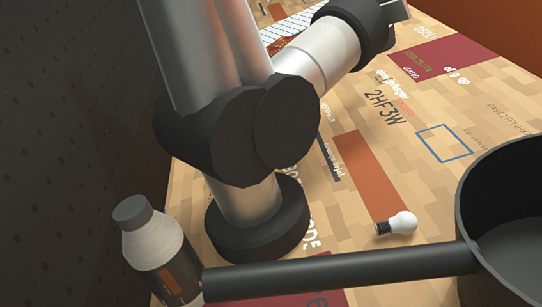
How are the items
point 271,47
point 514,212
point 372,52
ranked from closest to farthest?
point 514,212, point 372,52, point 271,47

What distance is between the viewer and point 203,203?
489 millimetres

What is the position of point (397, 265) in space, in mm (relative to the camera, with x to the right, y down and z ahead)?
(77, 68, 231)

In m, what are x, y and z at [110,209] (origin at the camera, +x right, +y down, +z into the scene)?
(-0.292, 0.102, 0.691)

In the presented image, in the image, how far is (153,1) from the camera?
0.267m

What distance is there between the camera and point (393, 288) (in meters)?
0.328

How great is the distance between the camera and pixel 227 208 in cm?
37.4

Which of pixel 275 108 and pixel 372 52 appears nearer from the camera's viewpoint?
pixel 275 108

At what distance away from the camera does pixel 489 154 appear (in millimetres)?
291

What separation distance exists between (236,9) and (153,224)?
7.32 inches

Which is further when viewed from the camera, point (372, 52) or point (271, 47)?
point (271, 47)

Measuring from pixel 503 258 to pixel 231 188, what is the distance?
0.791 ft

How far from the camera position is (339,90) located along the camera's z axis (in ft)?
2.044

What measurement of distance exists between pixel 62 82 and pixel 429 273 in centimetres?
66.0

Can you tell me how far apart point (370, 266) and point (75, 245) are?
48.4 centimetres

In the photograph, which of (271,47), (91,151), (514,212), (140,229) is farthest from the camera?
(271,47)

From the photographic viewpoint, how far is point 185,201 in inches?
19.84

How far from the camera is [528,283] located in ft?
0.972

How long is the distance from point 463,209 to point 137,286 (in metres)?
0.605

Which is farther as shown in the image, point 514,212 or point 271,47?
point 271,47

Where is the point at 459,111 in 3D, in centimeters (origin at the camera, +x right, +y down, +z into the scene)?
(24.6, -5.5, 49.3)

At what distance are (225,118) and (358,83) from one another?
0.386 meters

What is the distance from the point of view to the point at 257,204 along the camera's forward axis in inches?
14.56
